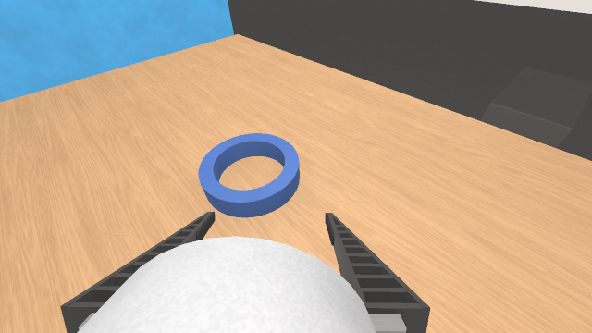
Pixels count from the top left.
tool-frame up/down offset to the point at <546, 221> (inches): down: 1.5
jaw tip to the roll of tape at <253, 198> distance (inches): 3.3
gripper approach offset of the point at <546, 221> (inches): 2.7
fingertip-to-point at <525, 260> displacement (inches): right: 8.0; down: 2.3; forward: 1.5
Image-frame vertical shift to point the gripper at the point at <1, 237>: down
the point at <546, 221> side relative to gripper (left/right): right
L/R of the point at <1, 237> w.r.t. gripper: left
